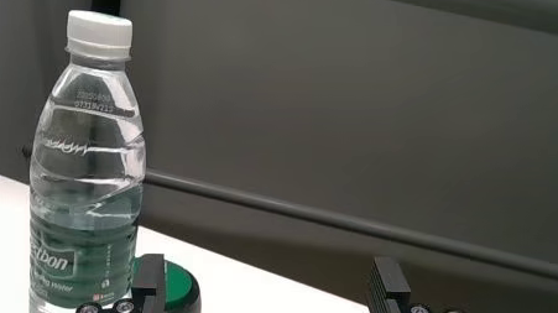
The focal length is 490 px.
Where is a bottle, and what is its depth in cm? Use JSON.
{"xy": [85, 205], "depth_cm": 25.4}
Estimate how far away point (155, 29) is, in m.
0.875
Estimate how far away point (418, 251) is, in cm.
93.2
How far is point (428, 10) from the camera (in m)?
0.773
